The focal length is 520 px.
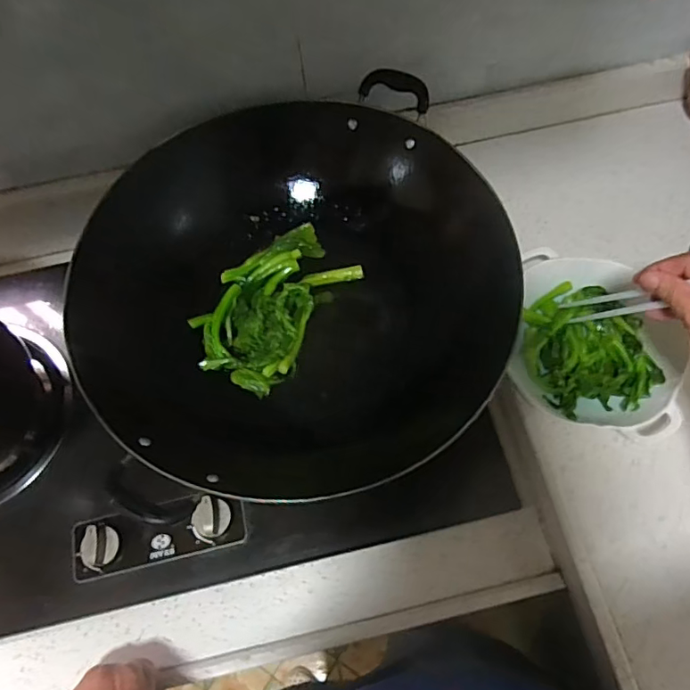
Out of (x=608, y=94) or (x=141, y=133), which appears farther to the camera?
(x=608, y=94)

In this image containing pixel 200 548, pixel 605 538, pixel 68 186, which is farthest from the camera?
pixel 68 186

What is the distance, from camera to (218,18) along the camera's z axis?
523mm

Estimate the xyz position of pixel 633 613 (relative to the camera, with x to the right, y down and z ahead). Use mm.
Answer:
(270, 252, 477)

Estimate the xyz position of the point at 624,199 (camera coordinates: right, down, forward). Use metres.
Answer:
(0.364, -0.189, 0.681)

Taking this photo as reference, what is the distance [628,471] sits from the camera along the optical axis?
534 millimetres

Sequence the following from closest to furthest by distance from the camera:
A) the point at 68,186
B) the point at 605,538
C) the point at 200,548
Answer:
1. the point at 605,538
2. the point at 200,548
3. the point at 68,186

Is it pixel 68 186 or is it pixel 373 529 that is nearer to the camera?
pixel 373 529

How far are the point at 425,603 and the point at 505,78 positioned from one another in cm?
62.5

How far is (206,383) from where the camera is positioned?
0.542 m

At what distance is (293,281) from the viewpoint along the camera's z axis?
60.8 centimetres

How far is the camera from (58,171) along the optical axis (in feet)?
2.124

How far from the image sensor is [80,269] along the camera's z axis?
1.673 feet

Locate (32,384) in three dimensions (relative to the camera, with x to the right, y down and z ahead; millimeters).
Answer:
(-357, 46, 606)

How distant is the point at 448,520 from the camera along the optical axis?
57.1 cm

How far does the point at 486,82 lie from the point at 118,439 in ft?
1.924

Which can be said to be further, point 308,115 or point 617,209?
point 617,209

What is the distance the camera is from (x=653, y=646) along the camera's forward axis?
46.7 centimetres

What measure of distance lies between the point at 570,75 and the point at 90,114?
1.908ft

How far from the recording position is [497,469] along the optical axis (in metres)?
0.573

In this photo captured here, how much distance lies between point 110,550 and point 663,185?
2.619ft

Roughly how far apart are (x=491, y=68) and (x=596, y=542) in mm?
553

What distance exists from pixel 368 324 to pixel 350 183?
17.5 cm
